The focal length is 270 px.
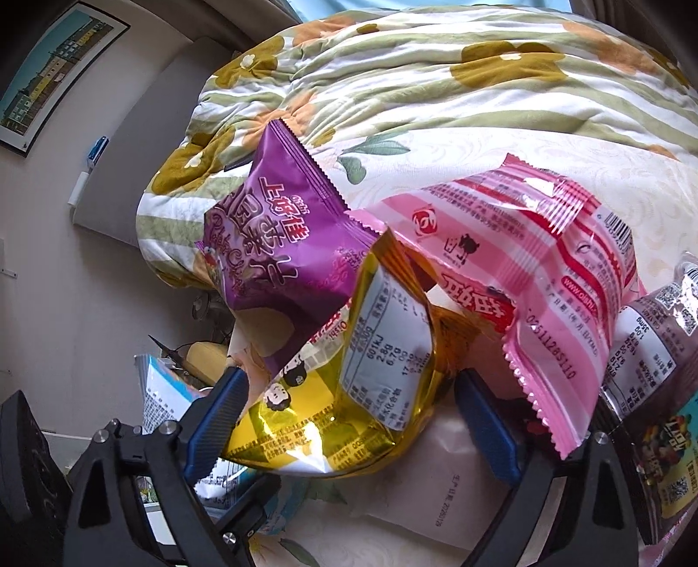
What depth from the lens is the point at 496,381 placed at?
0.11 m

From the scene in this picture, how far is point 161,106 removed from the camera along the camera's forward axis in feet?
2.15

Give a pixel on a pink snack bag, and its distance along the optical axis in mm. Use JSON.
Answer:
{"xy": [523, 271], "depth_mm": 67}

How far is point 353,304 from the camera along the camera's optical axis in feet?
0.25

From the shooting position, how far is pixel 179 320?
0.96m

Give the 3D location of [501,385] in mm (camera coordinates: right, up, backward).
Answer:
(70, -41, -105)

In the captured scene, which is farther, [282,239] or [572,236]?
[282,239]

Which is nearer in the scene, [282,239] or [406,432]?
[406,432]

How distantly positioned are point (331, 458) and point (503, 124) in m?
0.47

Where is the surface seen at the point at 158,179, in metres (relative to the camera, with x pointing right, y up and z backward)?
(-0.600, 0.367, -0.619)

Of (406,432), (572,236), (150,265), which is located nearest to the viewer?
(572,236)

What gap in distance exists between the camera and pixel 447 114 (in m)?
0.37

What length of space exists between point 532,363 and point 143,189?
1076 mm

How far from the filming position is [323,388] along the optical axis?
0.10m

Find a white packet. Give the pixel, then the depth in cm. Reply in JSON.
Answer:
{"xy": [436, 480], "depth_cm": 8.5}

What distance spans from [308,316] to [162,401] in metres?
0.10

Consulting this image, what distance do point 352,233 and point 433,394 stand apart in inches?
3.04

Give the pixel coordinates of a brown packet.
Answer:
(654,345)

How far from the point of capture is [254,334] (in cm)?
12.8

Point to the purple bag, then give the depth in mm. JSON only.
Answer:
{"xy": [279, 253], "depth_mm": 107}

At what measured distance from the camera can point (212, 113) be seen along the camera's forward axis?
2.054ft

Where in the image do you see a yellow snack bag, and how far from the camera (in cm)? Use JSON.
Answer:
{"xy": [349, 392], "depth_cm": 8.2}
